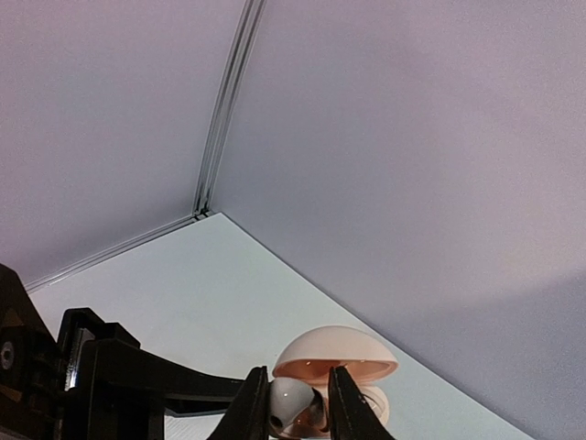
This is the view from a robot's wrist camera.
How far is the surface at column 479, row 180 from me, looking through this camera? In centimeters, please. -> I'd estimate 43.5cm.
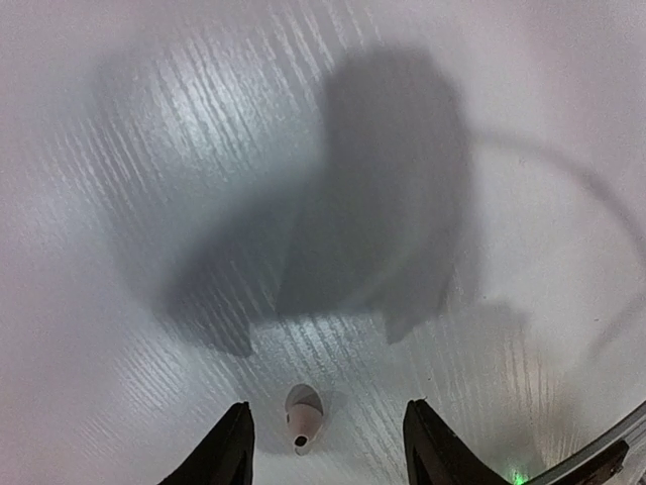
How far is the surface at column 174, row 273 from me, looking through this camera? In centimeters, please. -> I'd estimate 9.8cm.
